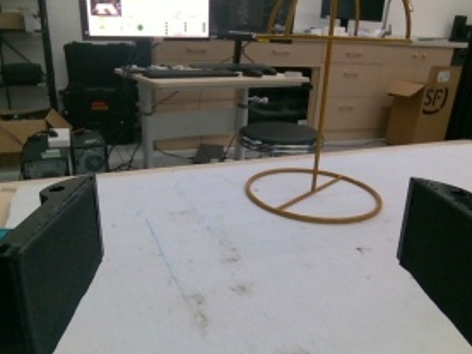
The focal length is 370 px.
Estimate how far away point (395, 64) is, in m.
2.992
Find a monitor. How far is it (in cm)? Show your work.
Position in the image: (137, 4)
Edge pixels: (79, 5), (207, 5)
Apparent span = 207 - 79 = 128 px
True span: about 58.6 cm
Distance from the camera = focal length * true span / apparent span = 370 * 58.6 / 128 = 169.4 cm
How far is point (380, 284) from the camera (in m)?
0.288
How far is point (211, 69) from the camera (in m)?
1.797
